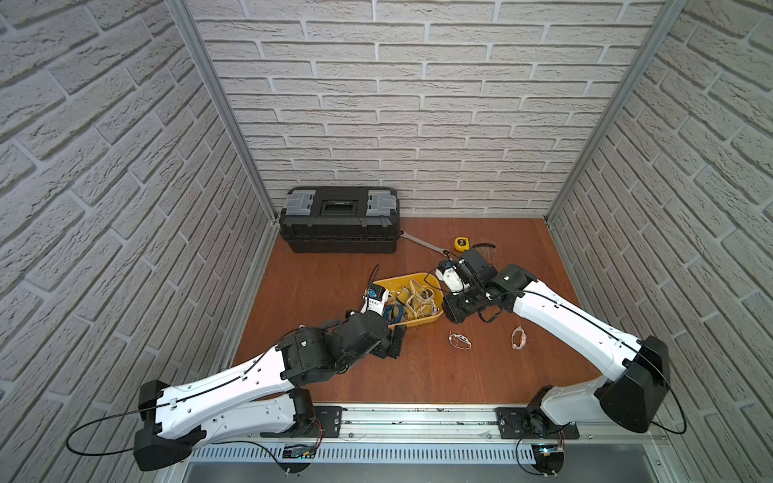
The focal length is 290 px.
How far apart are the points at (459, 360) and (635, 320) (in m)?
0.508
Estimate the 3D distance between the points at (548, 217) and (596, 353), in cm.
92.1
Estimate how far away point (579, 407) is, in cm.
55.1
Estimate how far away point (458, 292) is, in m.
0.698
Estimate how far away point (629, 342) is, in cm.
43.7
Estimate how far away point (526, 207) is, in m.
1.250
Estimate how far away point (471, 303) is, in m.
0.658
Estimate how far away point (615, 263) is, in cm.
90.6
